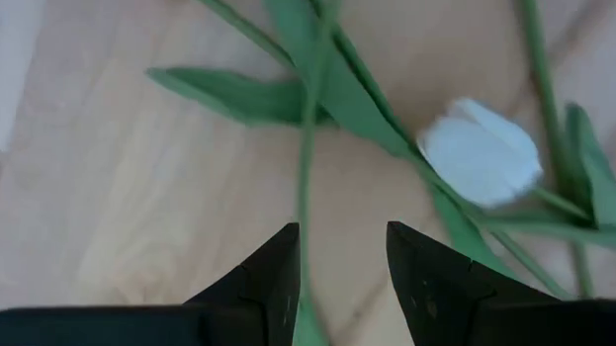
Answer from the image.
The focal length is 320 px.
[request] Is the point at (x=344, y=204) nearer to the point the photo was taken from than the point at (x=501, y=128)?
[reply] Nope.
[request] Are the camera and the green stem at (x=306, y=183) separated by more than 36 cm?
[reply] Nope.
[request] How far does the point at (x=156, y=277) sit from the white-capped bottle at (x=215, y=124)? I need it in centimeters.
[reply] Not in the image.
[request] depth from camera for the white tulip
I need it in centimeters.
[reply] 11.9
[request] The point at (x=406, y=81) is how far from the camera? I need it in centimeters.
[reply] 13.4
